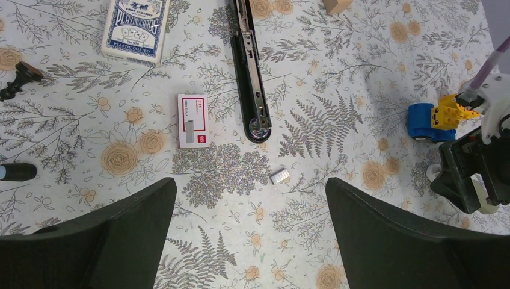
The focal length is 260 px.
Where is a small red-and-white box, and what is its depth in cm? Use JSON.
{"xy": [192, 102], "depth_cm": 32.3}
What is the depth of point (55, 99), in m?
0.293
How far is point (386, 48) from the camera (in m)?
0.448
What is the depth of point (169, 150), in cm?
32.4
